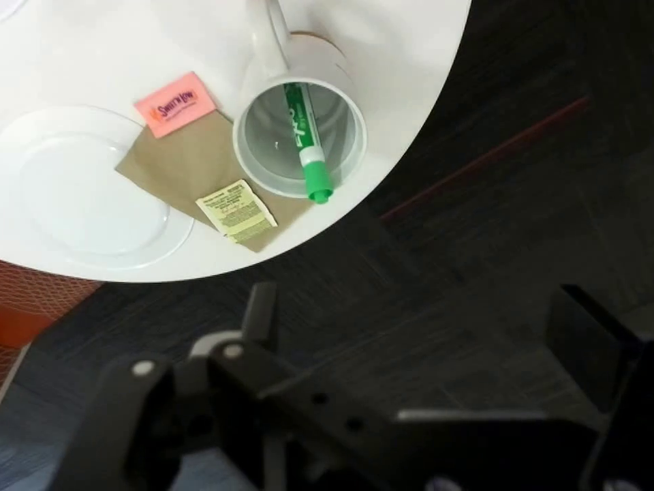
(1) marker visible? Return a boolean.
Solution: true
